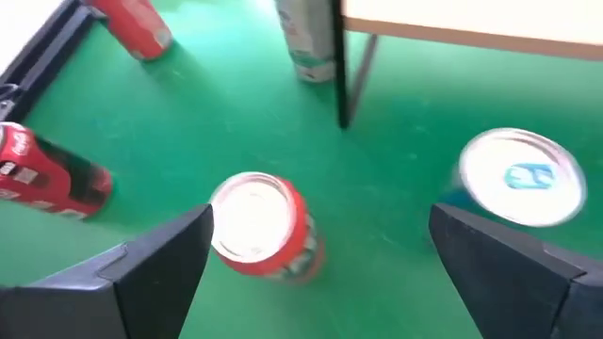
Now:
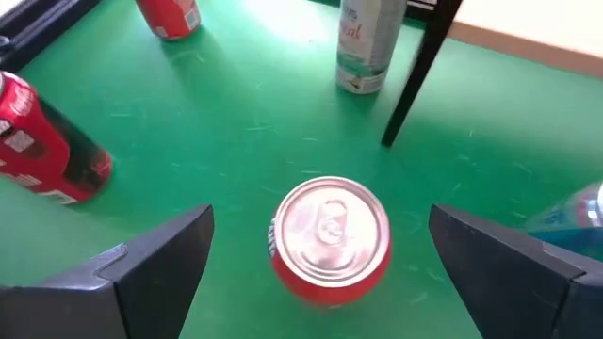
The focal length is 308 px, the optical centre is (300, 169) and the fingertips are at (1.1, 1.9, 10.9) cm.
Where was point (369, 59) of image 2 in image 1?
[313, 51]
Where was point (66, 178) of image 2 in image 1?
[73, 198]
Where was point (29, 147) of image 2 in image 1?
[35, 179]
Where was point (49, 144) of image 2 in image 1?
[51, 174]
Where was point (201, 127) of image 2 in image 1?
[183, 135]
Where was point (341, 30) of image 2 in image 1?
[284, 31]
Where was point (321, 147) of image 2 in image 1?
[286, 137]
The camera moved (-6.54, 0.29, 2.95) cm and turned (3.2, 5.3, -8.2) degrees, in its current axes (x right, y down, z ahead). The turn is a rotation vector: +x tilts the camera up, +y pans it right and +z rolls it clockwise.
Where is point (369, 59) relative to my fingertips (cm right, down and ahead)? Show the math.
Same point in image 1: (313, 51)
Lens distortion: small
Without the rotation = (313, 51) rotated by (-3.2, -5.3, 8.2) degrees = (300, 71)
Disparity in x = 300 − 369 = -69 px
Pixels from centre = 300 − 300 = 0 px
Depth = (focal length × move right − pixels from centre × move ahead) ÷ disparity = (308 × (-6.54) − 0 × 2.95) ÷ (-69) = (-2014.32 − 0) ÷ (-69) = -2014.32 ÷ (-69) = 29.2 cm
Right of the camera = (x − centre x) × depth ÷ focal length = (369 − 300) × 29.2 ÷ 308 = 6.5 cm
Down from the camera = (y − centre y) × depth ÷ focal length = (59 − 169) × 29.2 ÷ 308 = -10.4 cm
From the fingertips = (right, down, depth) − fingertips = (6.5, -10.4, 29.2) − (1.1, 1.9, 10.9) = (5.4, -12.3, 18.3) cm
Between the fingers? no
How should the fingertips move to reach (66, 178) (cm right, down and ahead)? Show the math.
Same point in image 1: (73, 198)
Lens distortion: small
Without the rotation = (73, 198) rotated by (-3.2, -5.3, 8.2) degrees = (21, 181)
Disparity in x = 21 − 66 = -45 px
Pixels from centre = 21 − 300 = -279 px
Depth = (focal length × move right − pixels from centre × move ahead) ÷ disparity = (308 × (-6.54) − (-279) × 2.95) ÷ (-45) = (-2014.32 − (-823.05)) ÷ (-45) = -1191.27 ÷ (-45) = 26.5 cm
Right of the camera ≈ -20.5 cm
Down from the camera ≈ 0.7 cm
From the fingertips = (right, down, depth) − fingertips = (-20.5, 0.7, 26.5) − (1.1, 1.9, 10.9) = (-21.6, -1.2, 15.6) cm
Between the fingers? no
